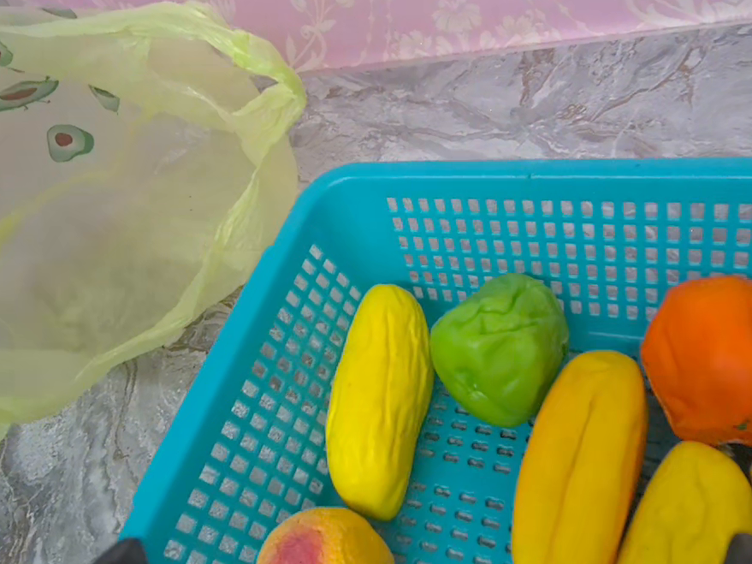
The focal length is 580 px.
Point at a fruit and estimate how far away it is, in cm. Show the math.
Pixel: (577, 486)
Edge pixels: (521, 468), (632, 500)
Apparent span = √((632 - 521)² + (500 - 468)²) = 116 px
True span ≈ 5.0 cm
Distance from the camera = focal length · true span / apparent span = 580 · 5.0 / 116 = 25.0 cm
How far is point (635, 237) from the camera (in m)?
0.304
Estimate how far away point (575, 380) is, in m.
0.293
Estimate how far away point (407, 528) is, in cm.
31.6
